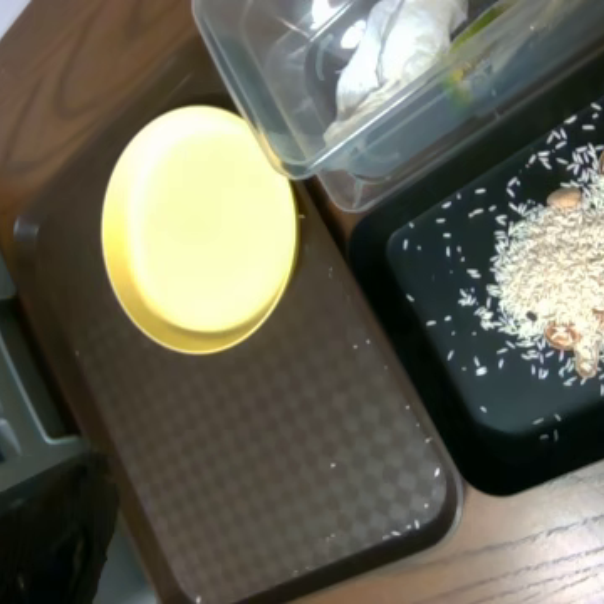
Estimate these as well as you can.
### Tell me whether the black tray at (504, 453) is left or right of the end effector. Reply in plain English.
To reach the black tray at (504, 453), the hand has to go right.

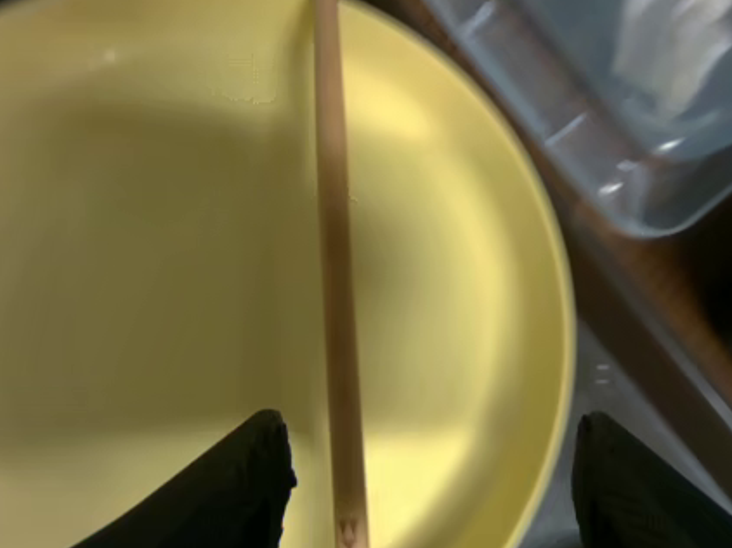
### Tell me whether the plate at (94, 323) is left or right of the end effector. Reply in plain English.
To reach the plate at (94, 323), the hand has to go left.

